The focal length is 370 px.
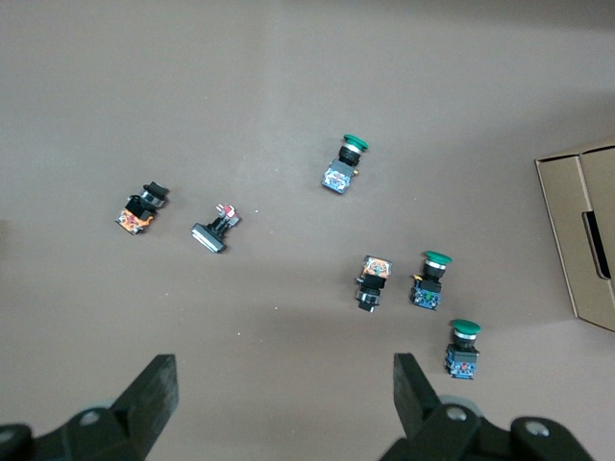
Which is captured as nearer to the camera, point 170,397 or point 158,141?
point 170,397

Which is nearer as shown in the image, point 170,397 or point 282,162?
point 170,397

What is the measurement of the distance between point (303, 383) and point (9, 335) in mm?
448

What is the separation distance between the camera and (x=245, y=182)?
21.26 inches

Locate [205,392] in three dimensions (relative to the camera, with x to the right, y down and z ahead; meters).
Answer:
(-0.158, 0.242, 0.557)

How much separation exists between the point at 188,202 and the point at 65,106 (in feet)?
0.75

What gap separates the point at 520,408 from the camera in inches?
21.77

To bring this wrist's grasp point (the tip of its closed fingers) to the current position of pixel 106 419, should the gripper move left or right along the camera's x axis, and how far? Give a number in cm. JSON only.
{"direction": "left", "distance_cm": 4.8}

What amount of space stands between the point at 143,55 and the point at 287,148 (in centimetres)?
24.8

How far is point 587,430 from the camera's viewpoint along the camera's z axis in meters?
0.55

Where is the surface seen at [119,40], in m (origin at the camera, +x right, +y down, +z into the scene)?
(-0.275, -0.276, 0.532)

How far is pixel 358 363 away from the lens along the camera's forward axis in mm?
552

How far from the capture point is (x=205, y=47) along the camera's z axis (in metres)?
0.53

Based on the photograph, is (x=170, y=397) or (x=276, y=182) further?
(x=276, y=182)

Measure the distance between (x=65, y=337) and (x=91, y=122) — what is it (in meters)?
0.32

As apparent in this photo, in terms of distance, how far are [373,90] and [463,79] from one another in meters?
0.13

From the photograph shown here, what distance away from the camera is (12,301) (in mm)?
552

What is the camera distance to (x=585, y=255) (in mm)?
485

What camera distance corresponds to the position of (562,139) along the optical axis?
0.53 meters

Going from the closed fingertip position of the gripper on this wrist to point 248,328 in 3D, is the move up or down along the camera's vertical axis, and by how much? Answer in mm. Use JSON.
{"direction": "down", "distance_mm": 84}

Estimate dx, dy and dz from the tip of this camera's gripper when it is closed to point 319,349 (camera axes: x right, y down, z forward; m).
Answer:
(0.025, 0.114, 0.388)

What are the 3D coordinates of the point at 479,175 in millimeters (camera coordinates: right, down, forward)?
(245, -82, 537)

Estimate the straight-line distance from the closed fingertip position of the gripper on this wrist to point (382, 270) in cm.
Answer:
37.2

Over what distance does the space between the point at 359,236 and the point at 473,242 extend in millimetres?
166

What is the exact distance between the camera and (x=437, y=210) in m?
0.54
